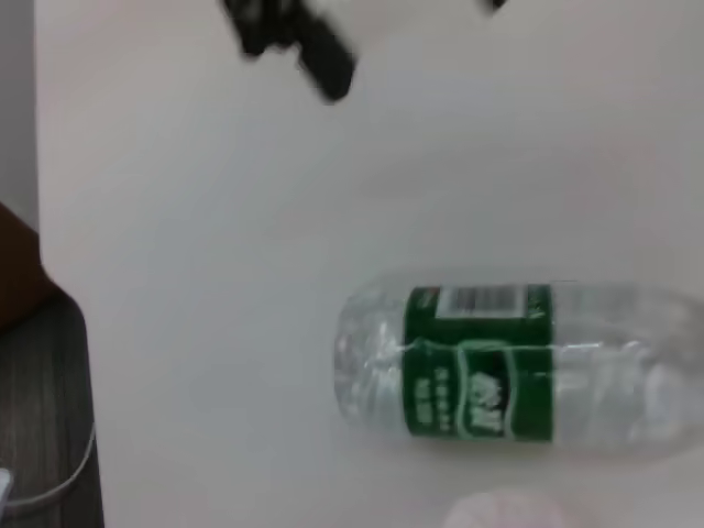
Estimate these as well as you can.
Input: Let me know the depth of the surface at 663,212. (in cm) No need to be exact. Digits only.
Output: 31
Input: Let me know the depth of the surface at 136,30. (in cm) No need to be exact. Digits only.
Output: 48
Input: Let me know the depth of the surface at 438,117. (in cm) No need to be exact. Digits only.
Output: 37
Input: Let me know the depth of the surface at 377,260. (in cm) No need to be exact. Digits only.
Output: 33
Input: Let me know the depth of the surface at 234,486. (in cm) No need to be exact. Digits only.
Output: 30
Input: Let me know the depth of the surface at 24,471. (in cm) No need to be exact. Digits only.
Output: 133
